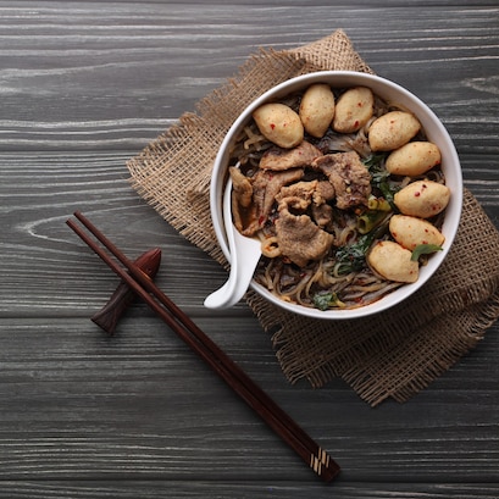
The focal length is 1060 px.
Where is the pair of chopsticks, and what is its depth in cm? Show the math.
Pixel: (209, 351)
Endpoints: (75, 215), (333, 476)
Span in pixels = √((333 - 75)² + (476 - 215)²) = 367 px
Actual span ≈ 23.4 cm
Depth = focal length · actual span / span in pixels = 1060 · 23.4 / 367 = 67.6 cm
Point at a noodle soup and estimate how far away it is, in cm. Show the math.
Pixel: (341, 192)
Endpoints: (280, 87), (402, 297)
Span in pixels = √((402 - 280)² + (297 - 87)²) = 243 px
Actual span ≈ 14.4 cm
Depth = focal length · actual span / span in pixels = 1060 · 14.4 / 243 = 62.8 cm
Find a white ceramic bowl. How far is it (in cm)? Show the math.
Pixel: (388, 95)
Endpoints: (222, 144), (461, 210)
Span in pixels = √((461 - 222)² + (210 - 144)²) = 248 px
Actual span ≈ 14.6 cm
Depth = focal length · actual span / span in pixels = 1060 · 14.6 / 248 = 62.4 cm
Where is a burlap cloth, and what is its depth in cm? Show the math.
Pixel: (321, 342)
Endpoints: (182, 118), (456, 360)
Span in pixels = √((456 - 182)² + (360 - 118)²) = 366 px
Actual span ≈ 23.5 cm
Depth = focal length · actual span / span in pixels = 1060 · 23.5 / 366 = 68.1 cm
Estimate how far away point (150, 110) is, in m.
0.703
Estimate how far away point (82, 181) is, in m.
0.702
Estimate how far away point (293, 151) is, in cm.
63.0
